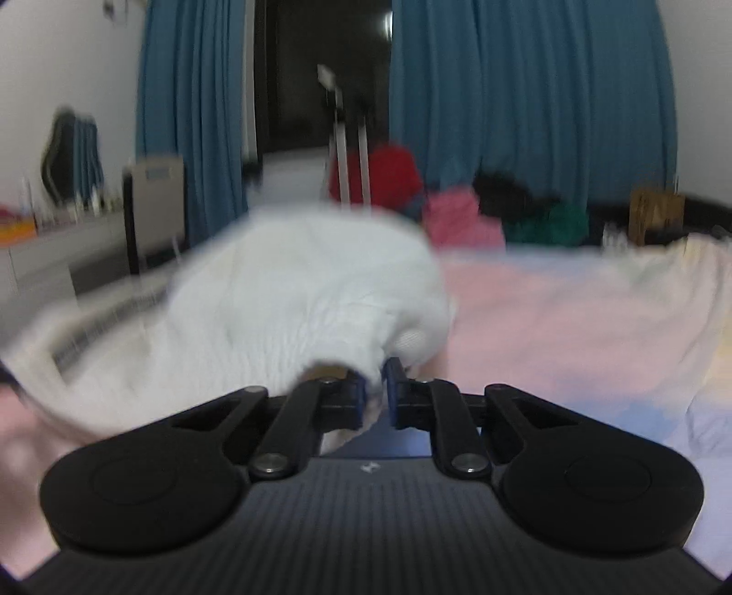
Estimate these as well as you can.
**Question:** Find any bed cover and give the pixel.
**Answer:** [572, 330]

